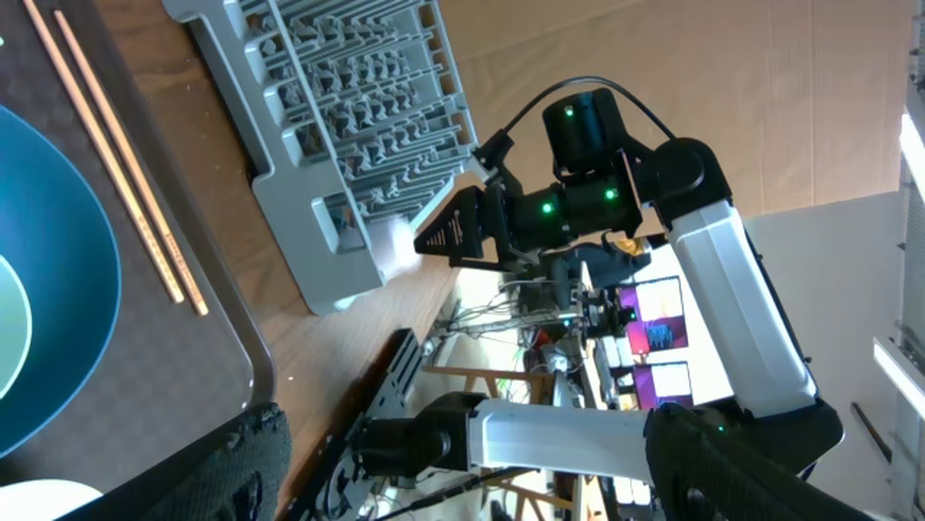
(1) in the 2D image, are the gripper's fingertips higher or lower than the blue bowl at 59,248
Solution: Lower.
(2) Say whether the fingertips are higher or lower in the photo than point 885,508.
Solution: Higher.
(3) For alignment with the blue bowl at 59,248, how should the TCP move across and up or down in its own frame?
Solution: 25.3 centimeters to the left and 4.8 centimeters down.
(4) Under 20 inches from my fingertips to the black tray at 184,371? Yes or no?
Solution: Yes.
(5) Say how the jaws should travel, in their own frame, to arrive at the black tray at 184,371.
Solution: 22.5 centimeters to the left, 17.1 centimeters down and 22.4 centimeters forward.
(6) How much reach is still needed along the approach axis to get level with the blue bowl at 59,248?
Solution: 19.1 centimeters.
